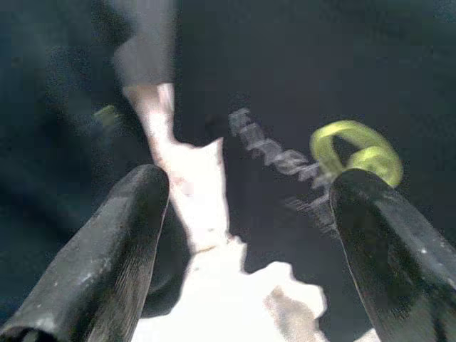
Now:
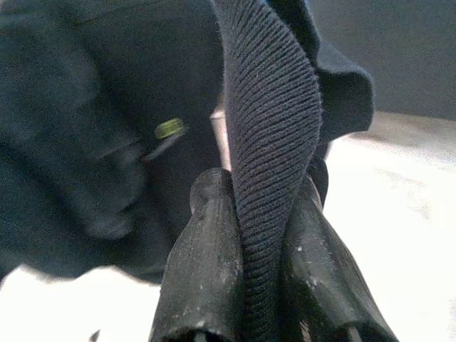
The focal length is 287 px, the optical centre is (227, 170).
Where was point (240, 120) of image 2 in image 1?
moved
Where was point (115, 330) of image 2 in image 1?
out of view
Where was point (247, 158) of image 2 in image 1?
moved
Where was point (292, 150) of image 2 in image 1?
moved
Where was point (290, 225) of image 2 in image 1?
on the gripper
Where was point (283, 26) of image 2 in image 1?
moved
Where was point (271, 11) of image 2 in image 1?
moved
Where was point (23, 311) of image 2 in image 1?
out of view
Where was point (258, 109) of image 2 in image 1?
moved
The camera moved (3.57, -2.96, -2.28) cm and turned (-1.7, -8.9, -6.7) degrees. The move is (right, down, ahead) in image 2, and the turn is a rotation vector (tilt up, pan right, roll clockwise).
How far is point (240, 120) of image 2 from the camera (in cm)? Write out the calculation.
Same point in image 1: it moved, so can't triangulate
Depth by eye ≈ 6.5 cm
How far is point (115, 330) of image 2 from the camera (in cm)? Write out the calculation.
Same point in image 1: out of view, so can't triangulate
Depth by eye ≈ 77.8 cm
